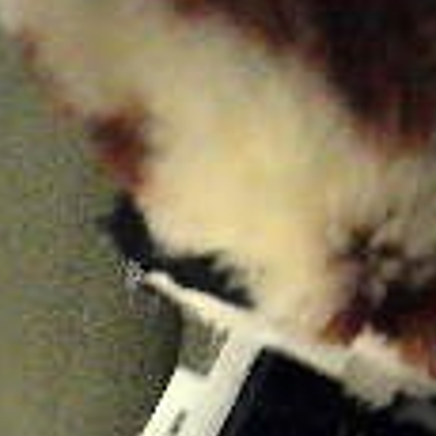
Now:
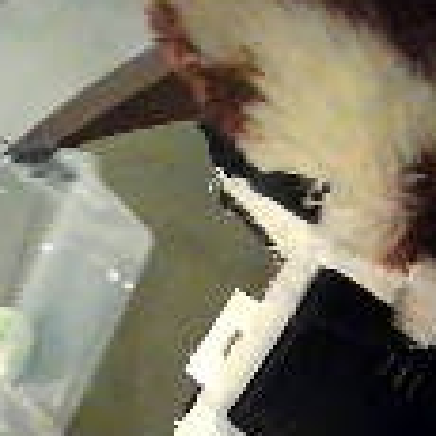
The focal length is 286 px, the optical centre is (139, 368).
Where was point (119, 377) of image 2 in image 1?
out of view
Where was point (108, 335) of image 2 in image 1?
out of view
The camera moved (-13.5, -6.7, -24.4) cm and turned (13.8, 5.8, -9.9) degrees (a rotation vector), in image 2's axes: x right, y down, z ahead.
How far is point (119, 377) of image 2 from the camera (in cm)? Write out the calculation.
In image 1: out of view, so can't triangulate
Estimated depth ≈ 44.9 cm
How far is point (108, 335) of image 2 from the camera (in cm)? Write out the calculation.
In image 1: out of view, so can't triangulate
Estimated depth ≈ 45.2 cm
